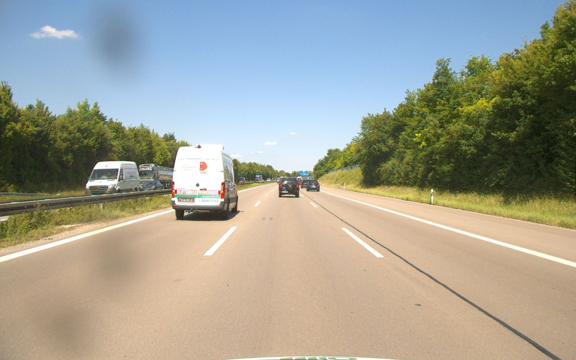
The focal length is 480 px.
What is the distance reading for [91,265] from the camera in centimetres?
843

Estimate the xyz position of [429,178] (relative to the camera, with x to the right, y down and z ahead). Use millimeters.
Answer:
(12713, 175, 45089)

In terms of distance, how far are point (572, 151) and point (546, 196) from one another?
9.17ft

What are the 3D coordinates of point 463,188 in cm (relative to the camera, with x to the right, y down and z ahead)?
(1299, 86, 3694)

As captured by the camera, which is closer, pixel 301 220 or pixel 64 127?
pixel 301 220

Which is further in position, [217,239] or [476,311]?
[217,239]

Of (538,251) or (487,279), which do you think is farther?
(538,251)

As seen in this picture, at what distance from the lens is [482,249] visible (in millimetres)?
11023

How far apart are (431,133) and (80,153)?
51966mm

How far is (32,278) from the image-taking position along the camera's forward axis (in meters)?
7.31

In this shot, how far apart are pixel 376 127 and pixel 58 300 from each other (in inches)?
2620

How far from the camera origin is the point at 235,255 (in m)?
9.70

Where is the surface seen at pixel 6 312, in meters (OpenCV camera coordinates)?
(-3.23, 1.46, 5.47)

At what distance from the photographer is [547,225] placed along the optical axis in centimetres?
1768

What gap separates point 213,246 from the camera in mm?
10887

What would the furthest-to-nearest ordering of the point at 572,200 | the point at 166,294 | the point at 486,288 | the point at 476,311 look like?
the point at 572,200, the point at 486,288, the point at 166,294, the point at 476,311

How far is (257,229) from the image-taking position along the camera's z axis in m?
14.6

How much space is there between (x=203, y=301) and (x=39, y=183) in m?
61.0

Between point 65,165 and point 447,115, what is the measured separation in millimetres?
50116

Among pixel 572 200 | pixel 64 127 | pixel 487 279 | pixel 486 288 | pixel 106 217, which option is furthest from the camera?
pixel 64 127

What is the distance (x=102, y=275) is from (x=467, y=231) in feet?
36.5

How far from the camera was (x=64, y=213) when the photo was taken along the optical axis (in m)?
15.8

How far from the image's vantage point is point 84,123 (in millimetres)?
70733
